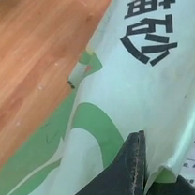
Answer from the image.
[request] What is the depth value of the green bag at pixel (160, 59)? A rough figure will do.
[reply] Maybe 16 centimeters.
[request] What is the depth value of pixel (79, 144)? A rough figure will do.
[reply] Maybe 17 centimeters.
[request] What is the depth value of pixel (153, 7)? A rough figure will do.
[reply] Maybe 19 centimeters.
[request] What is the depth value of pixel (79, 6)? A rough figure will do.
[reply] Maybe 39 centimeters.
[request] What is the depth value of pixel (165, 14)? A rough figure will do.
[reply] Maybe 18 centimeters.
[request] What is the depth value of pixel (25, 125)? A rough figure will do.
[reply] Maybe 33 centimeters.
